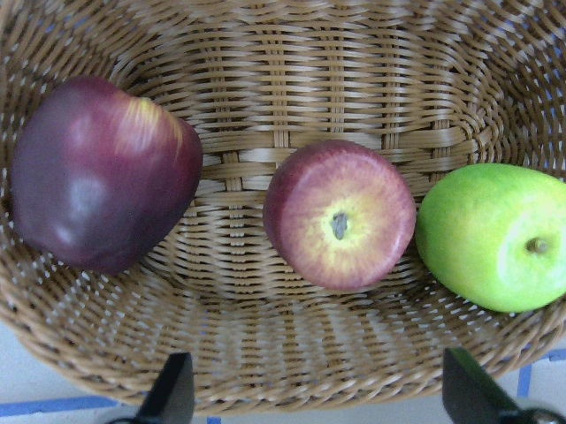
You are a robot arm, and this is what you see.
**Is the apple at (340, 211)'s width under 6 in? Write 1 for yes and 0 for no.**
1

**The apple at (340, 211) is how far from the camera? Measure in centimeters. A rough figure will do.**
19

